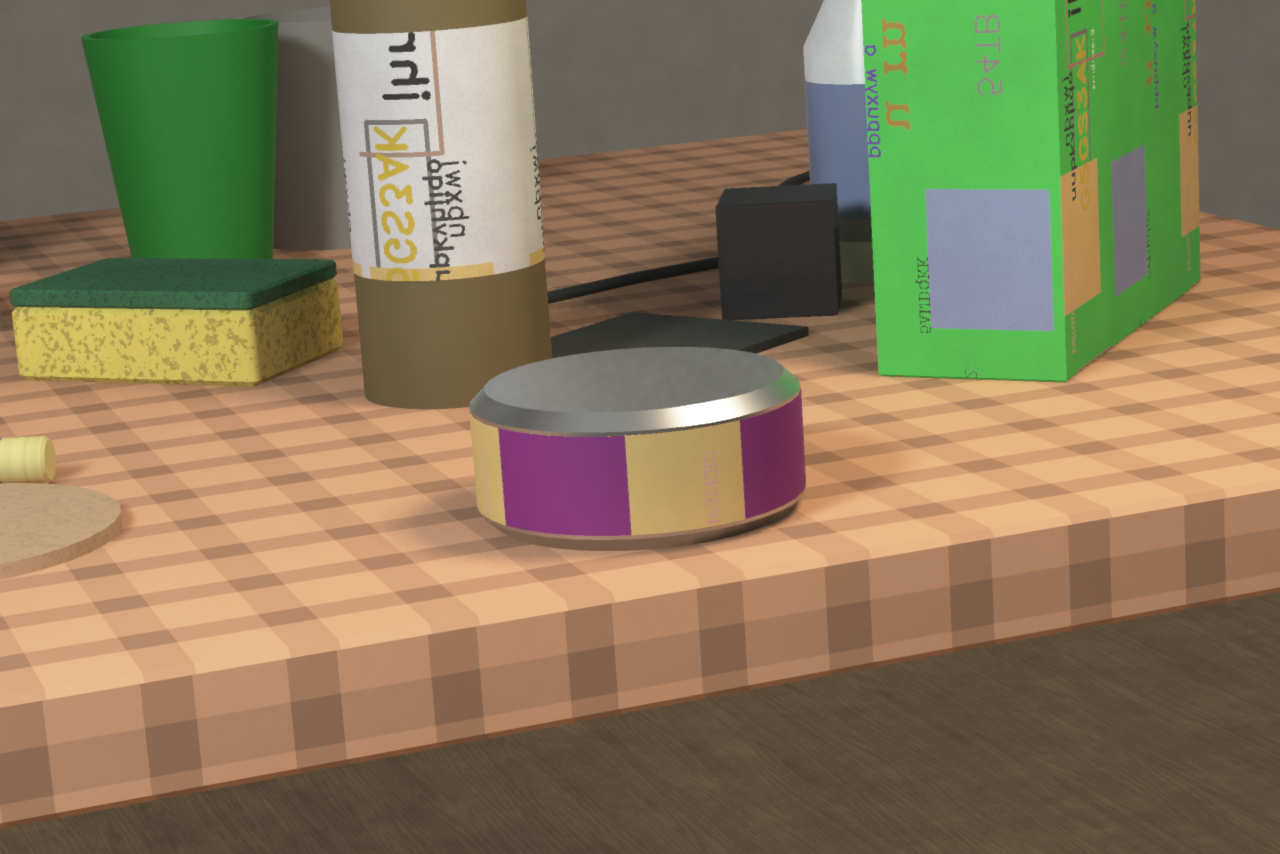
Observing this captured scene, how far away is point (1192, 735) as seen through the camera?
8.757 feet

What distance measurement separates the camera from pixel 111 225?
1.286 metres

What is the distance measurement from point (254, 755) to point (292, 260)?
356mm

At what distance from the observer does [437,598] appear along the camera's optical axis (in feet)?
2.166

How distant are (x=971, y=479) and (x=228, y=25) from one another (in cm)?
50.9

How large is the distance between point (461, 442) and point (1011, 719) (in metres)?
1.995

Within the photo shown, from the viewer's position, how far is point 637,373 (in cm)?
72.4

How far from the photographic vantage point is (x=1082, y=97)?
84.2 centimetres

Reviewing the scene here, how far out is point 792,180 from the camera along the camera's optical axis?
49.59 inches

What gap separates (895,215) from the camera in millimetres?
850

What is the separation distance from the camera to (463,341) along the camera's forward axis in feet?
2.809

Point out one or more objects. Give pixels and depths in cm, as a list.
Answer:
- cube [779,252]: 96.1 cm
- sponge [177,321]: 91.5 cm

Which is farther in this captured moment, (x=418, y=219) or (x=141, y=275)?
(x=141, y=275)

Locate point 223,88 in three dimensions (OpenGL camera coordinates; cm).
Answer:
(-16.1, 13.1, -108.3)

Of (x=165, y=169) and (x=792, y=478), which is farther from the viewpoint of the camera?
(x=165, y=169)

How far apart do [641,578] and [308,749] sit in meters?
0.089

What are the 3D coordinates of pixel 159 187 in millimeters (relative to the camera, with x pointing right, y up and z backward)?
(-187, 93, -1092)

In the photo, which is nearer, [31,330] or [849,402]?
[849,402]
